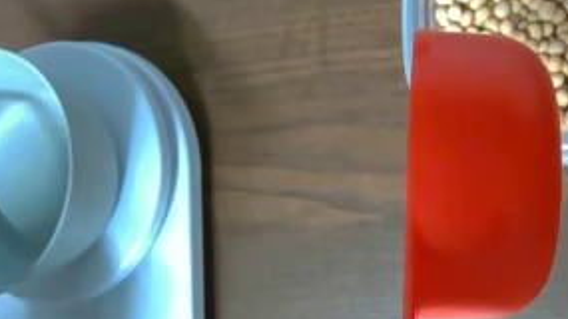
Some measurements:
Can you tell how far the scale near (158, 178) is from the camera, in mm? 346
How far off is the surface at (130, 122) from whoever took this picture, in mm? 353
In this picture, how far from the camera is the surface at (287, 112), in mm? 357
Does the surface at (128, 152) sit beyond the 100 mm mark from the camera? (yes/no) Yes.
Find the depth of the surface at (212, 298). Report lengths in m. 0.37
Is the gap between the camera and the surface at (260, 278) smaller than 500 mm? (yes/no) Yes.
